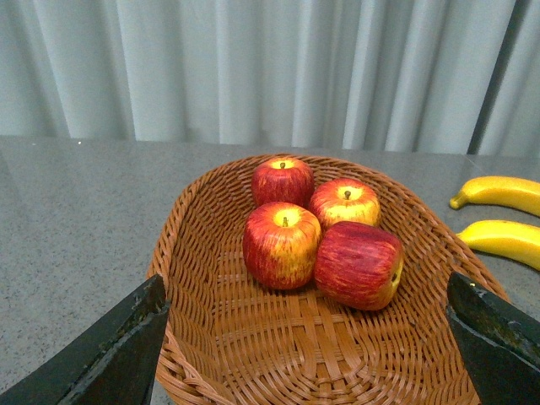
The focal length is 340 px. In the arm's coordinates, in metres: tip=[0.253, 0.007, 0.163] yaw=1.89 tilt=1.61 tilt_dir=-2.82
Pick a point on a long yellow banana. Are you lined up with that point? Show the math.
Long yellow banana: at (510, 240)
Spot straight below the gripper: below the image
Gap right in the image ≈ 0.249 m
Gap up in the image ≈ 0.212 m
Image right, in the arm's axes = (cos(yaw), sin(yaw)) = (cos(1.89), sin(1.89)) = (-0.314, 0.949)
Image up, in the arm's axes = (-sin(yaw), cos(yaw)) = (-0.949, -0.314)
Move = gap right × image right + gap up × image up = 0.249 × (-0.314, 0.949) + 0.212 × (-0.949, -0.314) = (-0.279, 0.170) m
New position = tip + move = (0.253, 0.007) + (-0.279, 0.170) = (-0.026, 0.177) m
Length of the move = √((-0.279)² + 0.170²) = 0.327 m
Lined up (within 0.02 m)? 0.327 ≥ 0.02, so no
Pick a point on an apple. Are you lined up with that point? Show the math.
Apple: at (359, 265)
Spot straight below the gripper: below the image
Gap right in the image ≈ 0.059 m
Gap up in the image ≈ 0.114 m
Image right, in the arm's axes = (cos(yaw), sin(yaw)) = (cos(1.89), sin(1.89)) = (-0.314, 0.949)
Image up, in the arm's axes = (-sin(yaw), cos(yaw)) = (-0.949, -0.314)
Move = gap right × image right + gap up × image up = 0.059 × (-0.314, 0.949) + 0.114 × (-0.949, -0.314) = (-0.127, 0.020) m
New position = tip + move = (0.253, 0.007) + (-0.127, 0.020) = (0.126, 0.027) m
Length of the move = √((-0.127)² + 0.020²) = 0.129 m
Lined up (within 0.02 m)? 0.129 ≥ 0.02, so no
